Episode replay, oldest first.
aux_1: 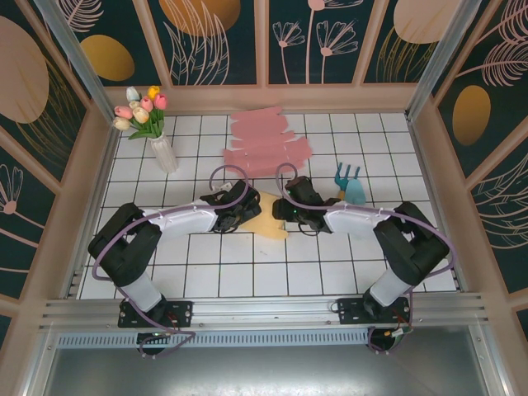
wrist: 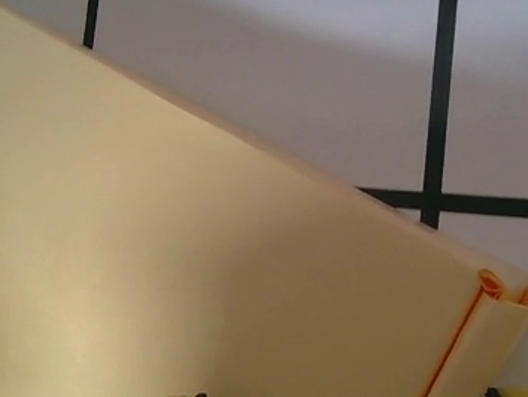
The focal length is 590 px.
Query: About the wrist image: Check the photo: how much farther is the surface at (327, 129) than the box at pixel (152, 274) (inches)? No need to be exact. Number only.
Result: 1
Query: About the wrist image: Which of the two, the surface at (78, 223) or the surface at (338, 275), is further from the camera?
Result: surface at (78, 223)
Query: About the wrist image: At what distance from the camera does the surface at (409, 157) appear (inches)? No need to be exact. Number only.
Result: 5
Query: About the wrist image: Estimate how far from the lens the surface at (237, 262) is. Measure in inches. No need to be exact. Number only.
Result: 4
